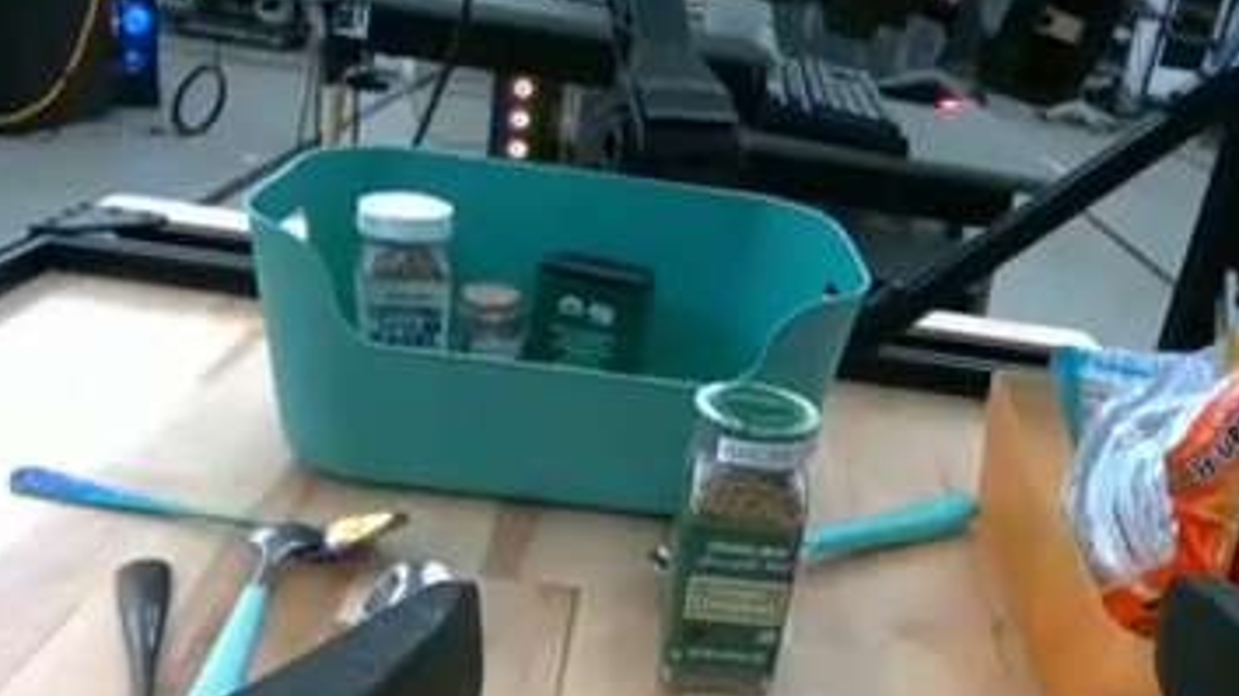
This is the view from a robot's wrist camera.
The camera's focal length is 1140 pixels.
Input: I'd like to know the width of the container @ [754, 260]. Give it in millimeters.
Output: 248
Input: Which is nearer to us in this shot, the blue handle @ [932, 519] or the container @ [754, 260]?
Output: blue handle
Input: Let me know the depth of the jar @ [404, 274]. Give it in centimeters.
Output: 54.7
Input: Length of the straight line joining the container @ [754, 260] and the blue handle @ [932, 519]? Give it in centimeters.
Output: 18.7
